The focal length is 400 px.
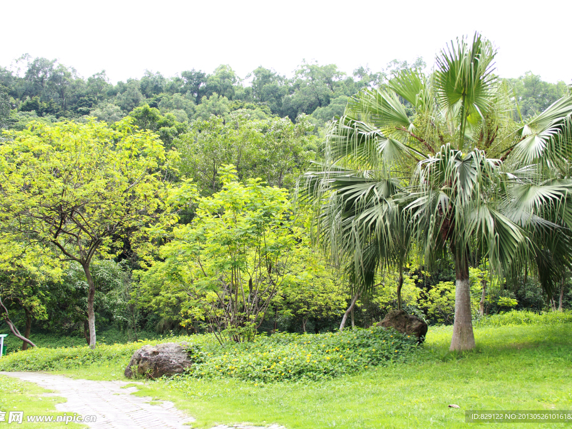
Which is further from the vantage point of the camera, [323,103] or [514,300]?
[323,103]

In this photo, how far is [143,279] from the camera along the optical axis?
787 inches

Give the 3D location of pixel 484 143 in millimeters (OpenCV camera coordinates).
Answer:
(3867, -1383, 7774)

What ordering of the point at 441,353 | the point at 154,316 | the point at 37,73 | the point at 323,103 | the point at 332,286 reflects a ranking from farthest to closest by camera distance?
the point at 37,73 > the point at 323,103 > the point at 154,316 > the point at 332,286 > the point at 441,353

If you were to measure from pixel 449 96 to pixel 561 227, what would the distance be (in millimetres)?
2974

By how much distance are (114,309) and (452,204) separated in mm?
19922

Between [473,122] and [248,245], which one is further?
[248,245]

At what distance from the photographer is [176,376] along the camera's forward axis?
27.0 ft

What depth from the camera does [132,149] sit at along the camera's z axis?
43.1 ft

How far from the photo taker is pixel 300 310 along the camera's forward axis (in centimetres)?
1595

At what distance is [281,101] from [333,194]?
40.2 metres

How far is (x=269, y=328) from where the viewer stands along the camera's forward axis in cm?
1906

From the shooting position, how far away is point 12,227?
1260 cm

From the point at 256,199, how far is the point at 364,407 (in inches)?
238

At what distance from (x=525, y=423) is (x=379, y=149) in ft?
16.0

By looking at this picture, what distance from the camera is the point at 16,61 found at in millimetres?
59065

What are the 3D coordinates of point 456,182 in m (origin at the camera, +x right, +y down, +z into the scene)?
(2.82, -0.53, 6.59)

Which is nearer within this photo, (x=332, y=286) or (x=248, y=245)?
(x=248, y=245)

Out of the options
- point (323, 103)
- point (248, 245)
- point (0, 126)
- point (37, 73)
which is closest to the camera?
point (248, 245)

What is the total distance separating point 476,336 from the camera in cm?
972

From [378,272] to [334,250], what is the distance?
6.97 metres

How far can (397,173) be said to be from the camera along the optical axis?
8.03 meters

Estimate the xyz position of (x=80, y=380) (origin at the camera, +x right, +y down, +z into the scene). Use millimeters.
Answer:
(-4696, 3806, 9107)
